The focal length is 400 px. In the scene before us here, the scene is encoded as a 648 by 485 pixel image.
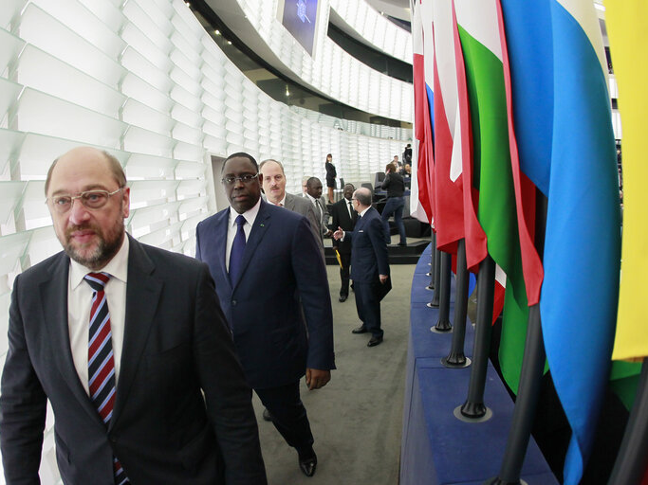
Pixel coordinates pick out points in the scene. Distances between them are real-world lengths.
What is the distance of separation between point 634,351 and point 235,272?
2.06 meters

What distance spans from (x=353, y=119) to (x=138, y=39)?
20.8m

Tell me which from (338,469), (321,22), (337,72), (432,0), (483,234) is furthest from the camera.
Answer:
(337,72)

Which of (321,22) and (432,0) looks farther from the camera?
(321,22)

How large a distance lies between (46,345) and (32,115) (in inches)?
43.8

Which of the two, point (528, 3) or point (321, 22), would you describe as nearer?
point (528, 3)

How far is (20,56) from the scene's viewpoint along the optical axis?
5.53ft

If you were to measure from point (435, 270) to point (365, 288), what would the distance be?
6.81 ft

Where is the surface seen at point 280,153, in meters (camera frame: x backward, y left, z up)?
(-8.53, 0.96, 1.92)

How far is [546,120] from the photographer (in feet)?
3.67

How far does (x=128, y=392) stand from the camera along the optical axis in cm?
127

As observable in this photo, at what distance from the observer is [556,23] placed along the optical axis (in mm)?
958

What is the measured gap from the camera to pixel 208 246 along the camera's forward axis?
2.61 meters

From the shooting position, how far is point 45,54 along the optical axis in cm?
179

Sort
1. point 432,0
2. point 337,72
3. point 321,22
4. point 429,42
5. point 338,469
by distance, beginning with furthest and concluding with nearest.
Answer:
1. point 337,72
2. point 321,22
3. point 338,469
4. point 429,42
5. point 432,0

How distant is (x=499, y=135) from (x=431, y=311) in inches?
81.3

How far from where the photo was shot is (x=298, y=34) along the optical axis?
439 inches

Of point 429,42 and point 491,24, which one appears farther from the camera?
point 429,42

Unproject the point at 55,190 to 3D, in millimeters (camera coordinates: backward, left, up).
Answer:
(-1259, 877, 169)

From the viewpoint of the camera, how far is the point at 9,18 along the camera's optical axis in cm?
166

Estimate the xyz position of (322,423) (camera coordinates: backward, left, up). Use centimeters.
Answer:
(-354, 2, -163)

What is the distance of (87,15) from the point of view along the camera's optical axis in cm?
217

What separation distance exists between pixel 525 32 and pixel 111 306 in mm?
1563
